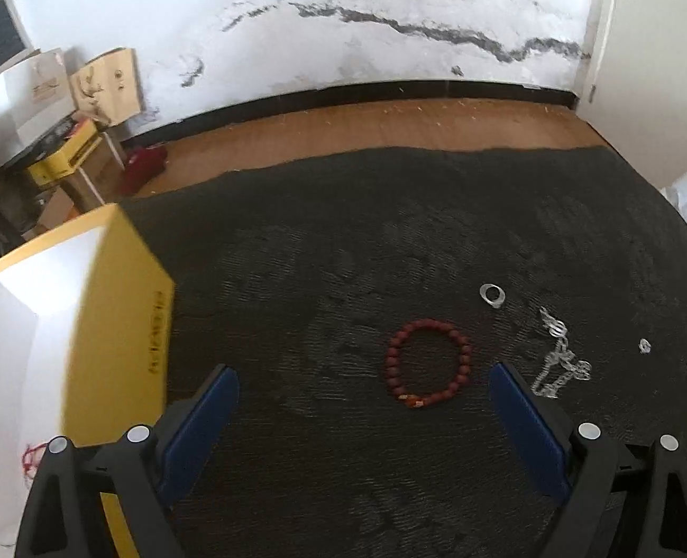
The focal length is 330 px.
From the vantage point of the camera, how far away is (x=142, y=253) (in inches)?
8.96

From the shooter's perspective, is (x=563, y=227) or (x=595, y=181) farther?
(x=595, y=181)

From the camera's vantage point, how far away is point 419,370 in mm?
220

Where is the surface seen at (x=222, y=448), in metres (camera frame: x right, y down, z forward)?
(-0.087, 0.120, 0.197)

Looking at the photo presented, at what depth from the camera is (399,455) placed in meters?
0.187

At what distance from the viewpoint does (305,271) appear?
0.914ft

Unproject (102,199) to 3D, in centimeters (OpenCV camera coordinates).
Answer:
(-102.7, -33.0, 106.7)

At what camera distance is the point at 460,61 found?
1197mm

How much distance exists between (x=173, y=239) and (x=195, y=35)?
1276mm

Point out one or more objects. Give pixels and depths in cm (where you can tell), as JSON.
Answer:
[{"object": "red cord", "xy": [30, 458]}, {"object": "dark mat", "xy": [412, 228], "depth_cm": 29.7}, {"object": "silver chain", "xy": [559, 356]}, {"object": "silver ring", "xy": [493, 295]}, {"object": "red bead bracelet", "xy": [428, 363]}, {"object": "yellow box", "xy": [111, 302], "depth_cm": 17.6}]

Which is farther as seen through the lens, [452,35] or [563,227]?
[452,35]

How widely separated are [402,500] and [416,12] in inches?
61.01

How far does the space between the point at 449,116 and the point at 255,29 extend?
93.5 centimetres

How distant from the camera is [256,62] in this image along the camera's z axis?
1154 mm

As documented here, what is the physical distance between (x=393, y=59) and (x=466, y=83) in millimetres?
381

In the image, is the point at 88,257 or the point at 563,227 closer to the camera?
the point at 88,257

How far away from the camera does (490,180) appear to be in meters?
0.330

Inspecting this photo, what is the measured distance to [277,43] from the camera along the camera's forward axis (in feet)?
3.588
